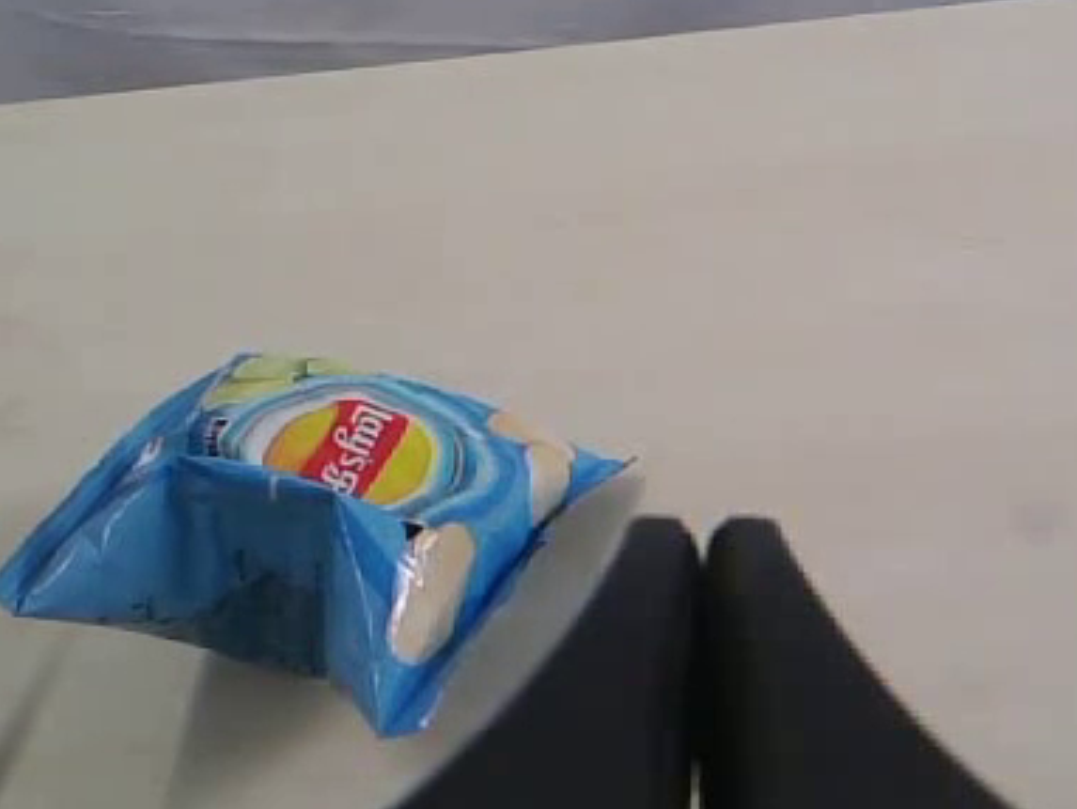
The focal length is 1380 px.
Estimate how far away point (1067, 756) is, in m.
0.308
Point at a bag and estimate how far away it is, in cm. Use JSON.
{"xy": [305, 525], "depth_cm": 30.4}
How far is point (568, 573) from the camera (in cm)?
37.3
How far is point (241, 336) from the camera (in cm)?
48.9
